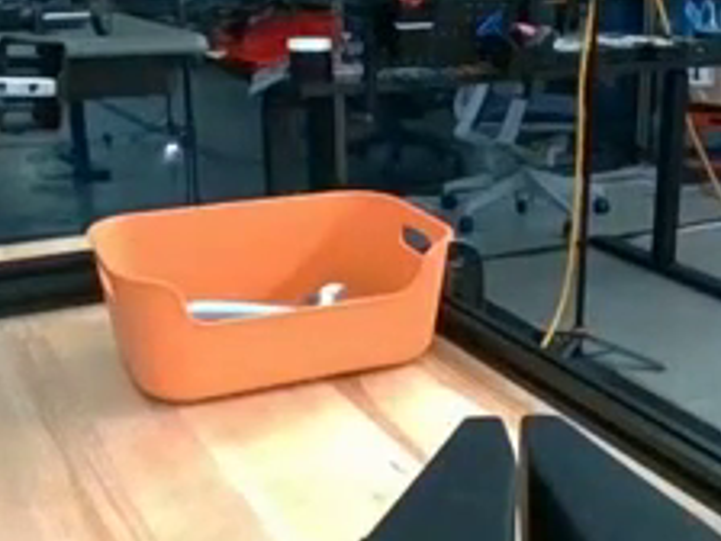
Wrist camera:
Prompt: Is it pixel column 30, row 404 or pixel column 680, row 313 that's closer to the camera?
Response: Pixel column 30, row 404.

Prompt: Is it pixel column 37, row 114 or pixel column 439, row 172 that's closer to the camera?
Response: Pixel column 37, row 114.

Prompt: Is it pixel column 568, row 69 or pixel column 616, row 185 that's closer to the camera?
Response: Pixel column 568, row 69.

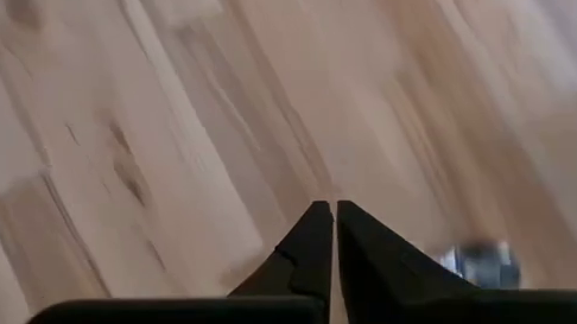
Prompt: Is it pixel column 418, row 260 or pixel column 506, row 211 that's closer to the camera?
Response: Pixel column 418, row 260.

